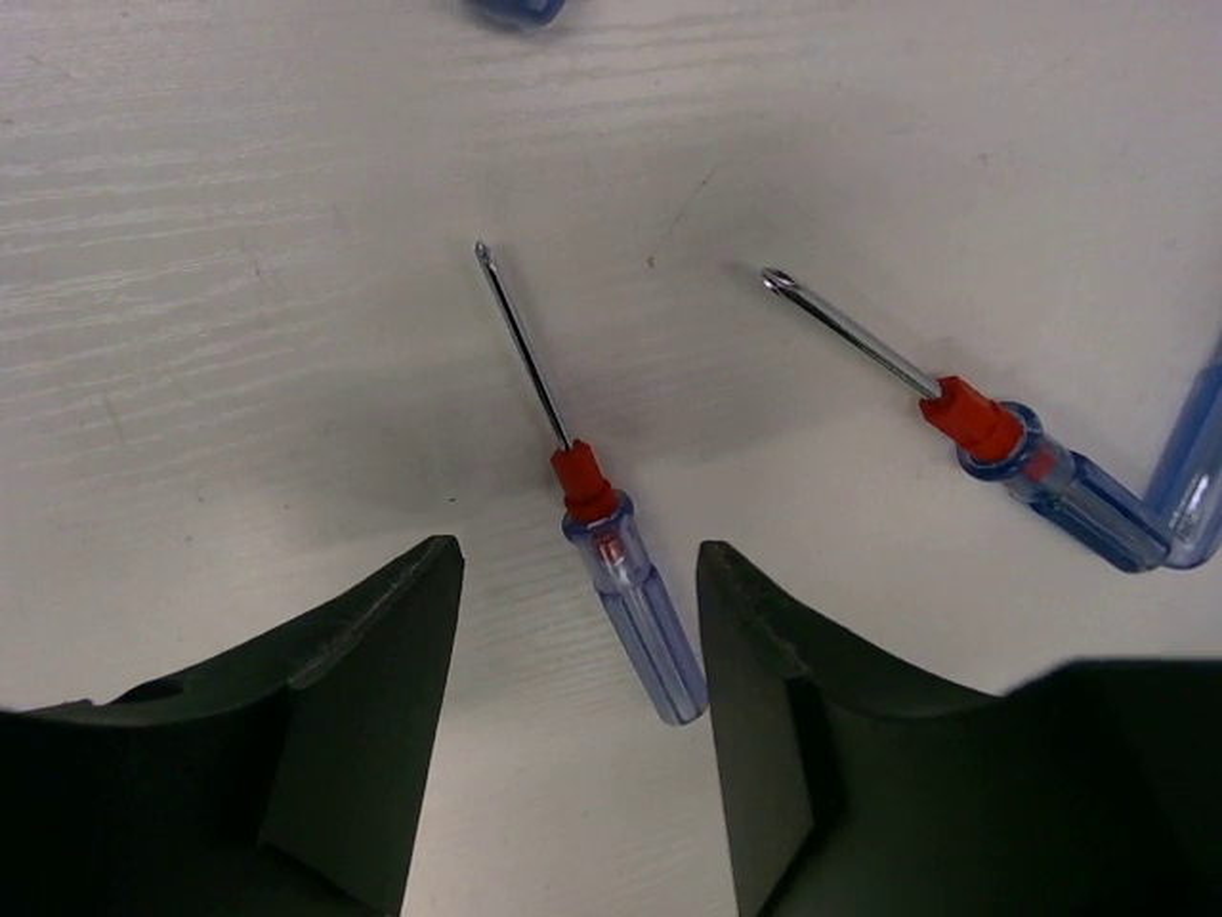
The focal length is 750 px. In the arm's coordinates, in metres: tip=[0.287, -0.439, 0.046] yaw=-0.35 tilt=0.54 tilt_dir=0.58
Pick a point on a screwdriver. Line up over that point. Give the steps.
Screwdriver: at (600, 514)
Going straight down, the gripper lands at: (564, 534)
Error right in the picture ≈ 0.007 m
Error up in the picture ≈ 0.005 m
Picture right, in the arm's axes = (cos(yaw), sin(yaw)) = (cos(-0.35), sin(-0.35)) = (0.939, -0.343)
Picture up, in the arm's axes = (-sin(yaw), cos(yaw)) = (0.343, 0.939)
Move = error right × picture right + error up × picture up = 0.007 × (0.939, -0.343) + 0.005 × (0.343, 0.939) = (0.008, 0.002) m
Goal = tip + move = (0.287, -0.439) + (0.008, 0.002) = (0.295, -0.437) m
Distance to move = √(0.008² + 0.002²) = 0.008 m
Lined up before the move (within 0.02 m)? 0.008 < 0.02, so yes
